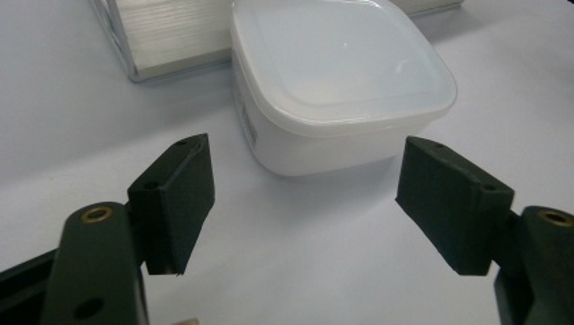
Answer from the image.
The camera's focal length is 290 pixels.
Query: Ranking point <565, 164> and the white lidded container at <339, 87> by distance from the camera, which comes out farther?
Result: point <565, 164>
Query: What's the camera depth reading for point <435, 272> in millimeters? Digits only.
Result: 180
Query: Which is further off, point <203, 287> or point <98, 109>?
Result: point <98, 109>
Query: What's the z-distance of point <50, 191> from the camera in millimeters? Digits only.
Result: 155
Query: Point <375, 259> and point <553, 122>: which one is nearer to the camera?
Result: point <375, 259>
